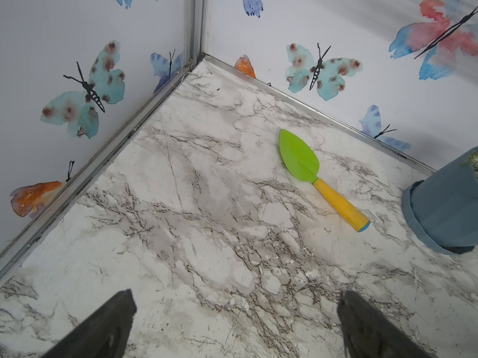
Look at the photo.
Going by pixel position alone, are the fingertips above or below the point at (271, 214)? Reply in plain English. The fingertips appear below the point at (271, 214) in the camera image.
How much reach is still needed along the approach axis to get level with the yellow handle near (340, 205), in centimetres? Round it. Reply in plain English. Counting only the direction the gripper points, the yellow handle near (340, 205) is ahead of the jaw tips by 23 centimetres.
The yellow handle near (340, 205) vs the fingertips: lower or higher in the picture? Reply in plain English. The yellow handle near (340, 205) is higher in the picture.
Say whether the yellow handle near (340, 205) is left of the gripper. no
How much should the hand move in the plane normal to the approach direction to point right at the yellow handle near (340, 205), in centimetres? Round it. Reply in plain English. The sideways and vertical offset from the gripper's axis to the yellow handle near (340, 205) is 18 centimetres to the right and 10 centimetres down.
